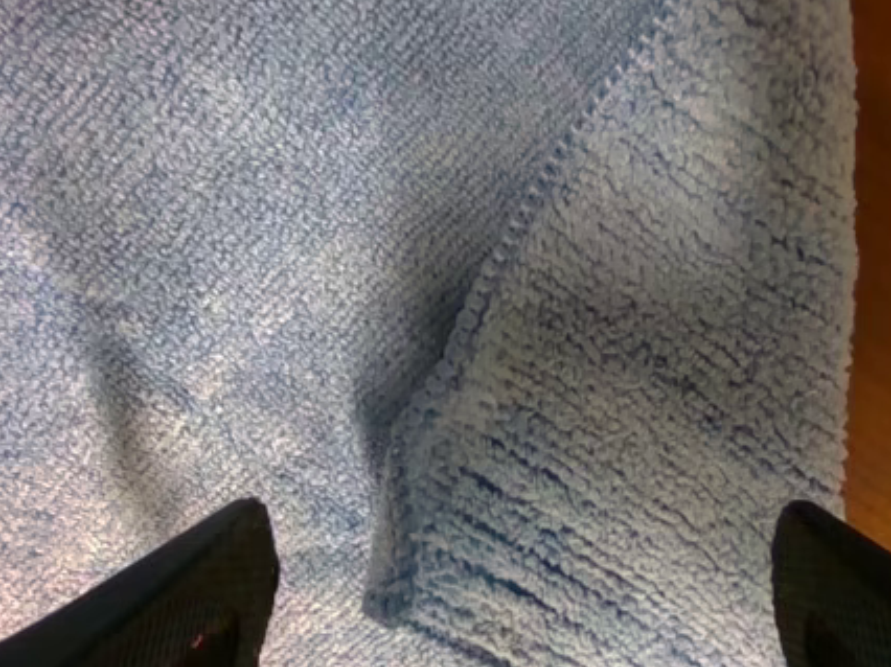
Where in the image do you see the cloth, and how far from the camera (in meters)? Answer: (270, 180), 0.117 meters
